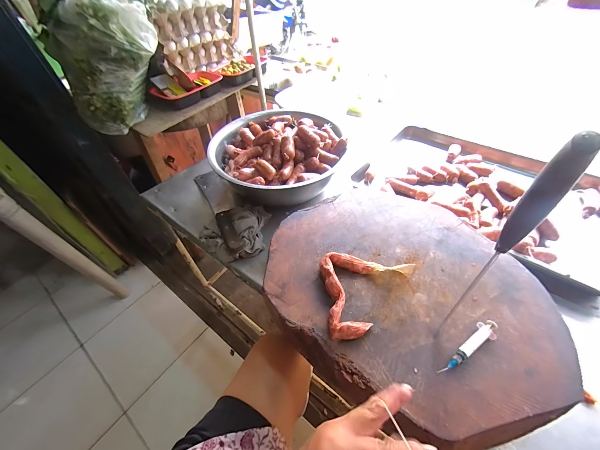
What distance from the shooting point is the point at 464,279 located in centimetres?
42.2

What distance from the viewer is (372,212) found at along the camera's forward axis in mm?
527

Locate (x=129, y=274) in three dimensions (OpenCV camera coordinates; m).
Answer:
(-0.884, 0.259, 1.322)

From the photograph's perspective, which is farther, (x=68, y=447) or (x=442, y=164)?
(x=68, y=447)

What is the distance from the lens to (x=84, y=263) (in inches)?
38.30

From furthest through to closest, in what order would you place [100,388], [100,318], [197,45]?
[100,318] > [100,388] > [197,45]

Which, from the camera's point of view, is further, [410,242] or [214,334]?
[214,334]

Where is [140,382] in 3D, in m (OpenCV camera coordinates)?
(-0.625, 0.614, 0.998)

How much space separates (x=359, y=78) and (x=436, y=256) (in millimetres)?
983

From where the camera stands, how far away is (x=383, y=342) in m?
0.359

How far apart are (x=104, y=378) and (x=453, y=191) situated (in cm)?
143.6

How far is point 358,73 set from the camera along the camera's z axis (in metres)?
1.173

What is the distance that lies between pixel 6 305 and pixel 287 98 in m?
1.646

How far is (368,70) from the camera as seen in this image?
1.181 meters

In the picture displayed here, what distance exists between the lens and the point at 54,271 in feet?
4.657

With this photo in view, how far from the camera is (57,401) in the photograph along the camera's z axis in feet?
3.281

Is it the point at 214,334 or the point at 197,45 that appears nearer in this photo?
the point at 197,45

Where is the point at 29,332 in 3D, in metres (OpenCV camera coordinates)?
(-1.222, 0.484, 1.151)

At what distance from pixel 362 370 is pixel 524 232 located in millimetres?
246

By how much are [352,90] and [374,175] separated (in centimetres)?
56.0

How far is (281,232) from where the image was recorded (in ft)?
1.640

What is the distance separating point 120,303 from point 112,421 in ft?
1.577

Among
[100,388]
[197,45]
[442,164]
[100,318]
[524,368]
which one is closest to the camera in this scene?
[524,368]
